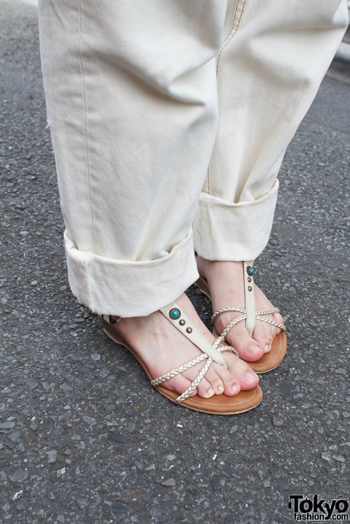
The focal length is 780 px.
The vector from the rolled pant cuff near (x=129, y=279) to the white braided strap near (x=191, y=365) has a length of 143 mm.
The vector from the braided sandal near (x=205, y=357) to the tan footbed near (x=196, y=400) has a length of 54 mm.
The vector from the point at (x=209, y=95) to the point at (x=7, y=322) has a length of 416 mm.
The vector from the point at (x=308, y=309) to the point at (x=143, y=105) has a length of 456 mm.
